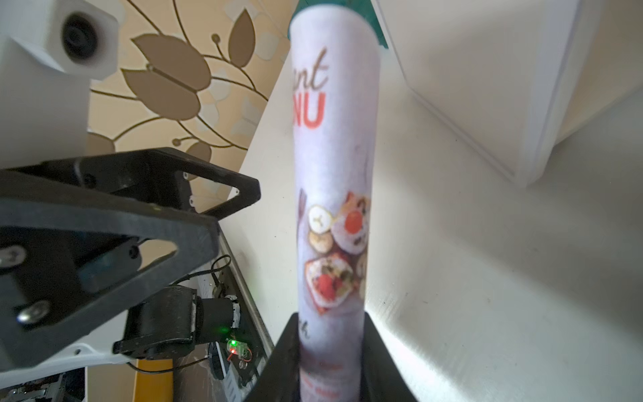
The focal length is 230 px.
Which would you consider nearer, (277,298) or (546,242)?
(546,242)

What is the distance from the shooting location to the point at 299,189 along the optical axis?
0.077 m

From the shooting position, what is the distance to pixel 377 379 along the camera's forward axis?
6.3 centimetres

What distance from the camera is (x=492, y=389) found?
0.161 metres

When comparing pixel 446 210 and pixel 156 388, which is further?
pixel 156 388

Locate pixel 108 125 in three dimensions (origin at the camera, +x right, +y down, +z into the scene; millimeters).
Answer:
(-442, -135, 454)

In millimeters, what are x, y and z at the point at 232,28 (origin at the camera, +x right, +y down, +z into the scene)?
(-214, -356, 510)

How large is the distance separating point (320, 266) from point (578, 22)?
0.112 m

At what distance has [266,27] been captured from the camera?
0.548 metres

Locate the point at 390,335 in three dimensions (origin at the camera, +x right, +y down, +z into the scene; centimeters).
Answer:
(6.2, 12.6, 21.8)

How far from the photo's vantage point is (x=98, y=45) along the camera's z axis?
5.29 inches

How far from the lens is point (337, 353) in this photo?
0.254 feet

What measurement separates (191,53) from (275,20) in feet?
0.702

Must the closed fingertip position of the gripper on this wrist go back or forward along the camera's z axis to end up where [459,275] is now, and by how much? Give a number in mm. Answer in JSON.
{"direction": "forward", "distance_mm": 96}

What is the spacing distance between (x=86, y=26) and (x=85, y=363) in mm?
343

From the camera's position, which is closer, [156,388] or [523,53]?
[523,53]

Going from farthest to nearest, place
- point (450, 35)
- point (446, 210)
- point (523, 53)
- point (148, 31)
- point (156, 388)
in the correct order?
point (156, 388) > point (148, 31) > point (446, 210) > point (450, 35) > point (523, 53)

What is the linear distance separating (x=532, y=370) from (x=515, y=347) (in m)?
0.013

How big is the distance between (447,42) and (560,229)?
14.3cm

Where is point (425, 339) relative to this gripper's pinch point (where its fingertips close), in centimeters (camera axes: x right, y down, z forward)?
(8.6, 6.6, 10.2)

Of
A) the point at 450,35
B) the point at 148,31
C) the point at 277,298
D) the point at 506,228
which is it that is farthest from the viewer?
the point at 148,31

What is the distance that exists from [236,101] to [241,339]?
498 millimetres

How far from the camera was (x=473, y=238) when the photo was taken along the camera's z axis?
0.191m

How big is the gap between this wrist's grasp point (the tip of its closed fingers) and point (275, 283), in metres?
0.288

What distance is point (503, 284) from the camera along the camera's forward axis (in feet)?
0.561

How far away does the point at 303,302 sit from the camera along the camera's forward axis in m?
0.082

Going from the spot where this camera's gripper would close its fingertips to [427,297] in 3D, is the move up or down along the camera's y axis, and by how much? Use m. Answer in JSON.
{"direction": "down", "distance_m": 0.035}
